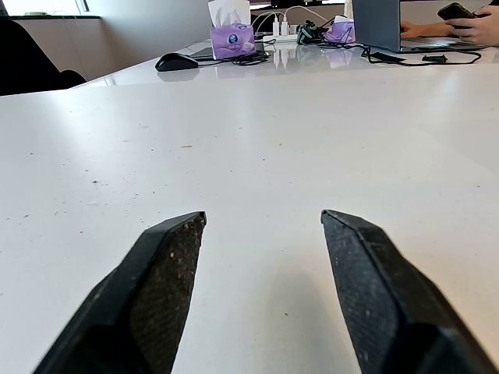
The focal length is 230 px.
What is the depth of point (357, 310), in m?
0.07
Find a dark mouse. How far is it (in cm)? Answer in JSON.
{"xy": [175, 61], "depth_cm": 59.0}
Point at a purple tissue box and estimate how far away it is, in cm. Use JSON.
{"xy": [231, 34], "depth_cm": 61.7}
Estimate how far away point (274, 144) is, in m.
0.24
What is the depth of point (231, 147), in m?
0.24
